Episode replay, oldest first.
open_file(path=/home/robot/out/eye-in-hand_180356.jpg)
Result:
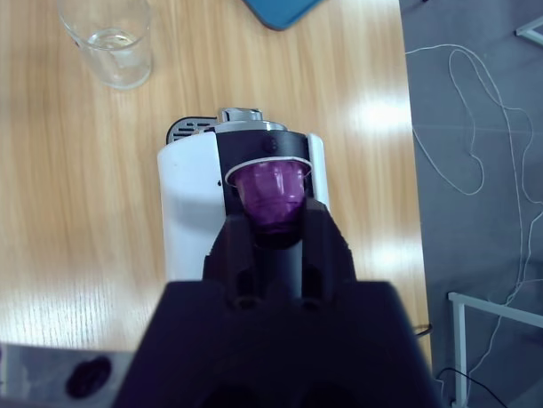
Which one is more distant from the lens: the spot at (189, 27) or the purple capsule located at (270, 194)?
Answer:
spot at (189, 27)
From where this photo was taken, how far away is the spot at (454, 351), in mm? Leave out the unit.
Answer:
1525
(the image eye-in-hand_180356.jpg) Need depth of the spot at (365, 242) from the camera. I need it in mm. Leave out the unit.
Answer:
422
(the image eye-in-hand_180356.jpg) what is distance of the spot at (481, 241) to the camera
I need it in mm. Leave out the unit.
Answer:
1672
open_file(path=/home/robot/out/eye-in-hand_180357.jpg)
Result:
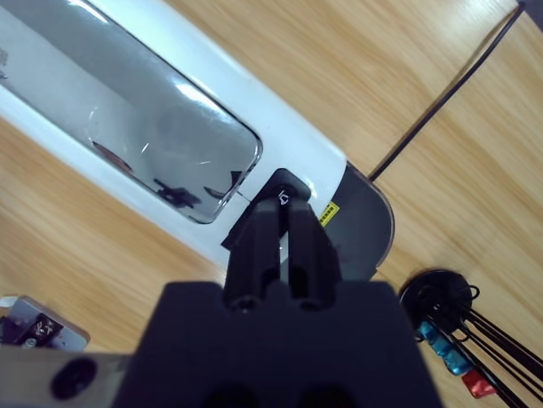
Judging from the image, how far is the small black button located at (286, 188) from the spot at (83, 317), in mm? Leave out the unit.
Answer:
396
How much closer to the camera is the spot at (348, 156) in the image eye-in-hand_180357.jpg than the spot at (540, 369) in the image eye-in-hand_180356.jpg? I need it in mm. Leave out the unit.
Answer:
1601
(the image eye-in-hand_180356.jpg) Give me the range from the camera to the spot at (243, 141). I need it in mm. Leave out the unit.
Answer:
130
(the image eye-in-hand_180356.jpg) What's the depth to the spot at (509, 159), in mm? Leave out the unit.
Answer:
1826
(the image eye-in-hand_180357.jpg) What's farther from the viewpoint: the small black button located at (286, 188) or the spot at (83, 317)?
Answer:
spot at (83, 317)
